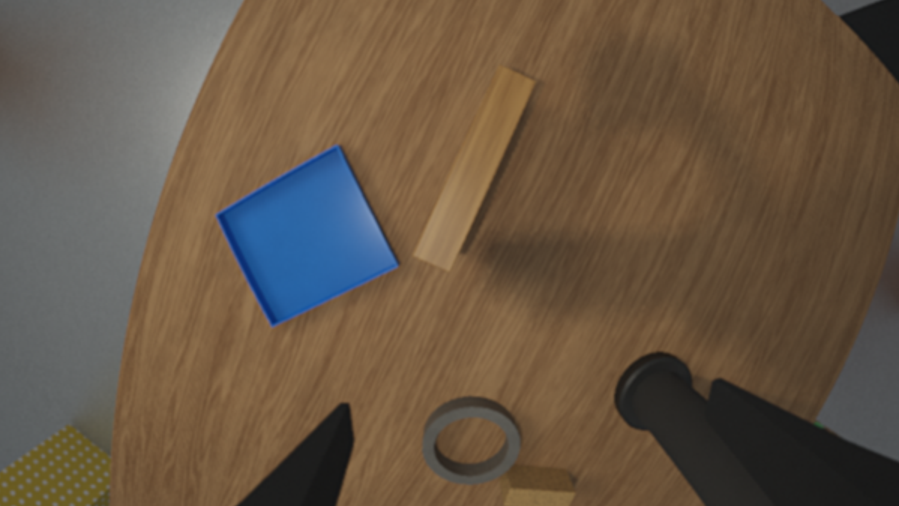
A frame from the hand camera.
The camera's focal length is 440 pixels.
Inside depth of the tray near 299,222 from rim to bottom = 15 mm
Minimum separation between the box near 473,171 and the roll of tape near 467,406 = 151 mm
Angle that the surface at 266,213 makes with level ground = 0 degrees
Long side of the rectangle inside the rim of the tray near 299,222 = 139 mm
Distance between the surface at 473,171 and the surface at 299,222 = 190 mm
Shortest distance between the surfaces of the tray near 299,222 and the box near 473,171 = 27 mm
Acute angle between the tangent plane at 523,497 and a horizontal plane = 2 degrees
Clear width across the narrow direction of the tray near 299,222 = 120 mm
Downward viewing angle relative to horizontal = 81 degrees
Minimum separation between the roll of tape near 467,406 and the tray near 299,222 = 150 mm
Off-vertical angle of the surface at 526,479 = 0 degrees
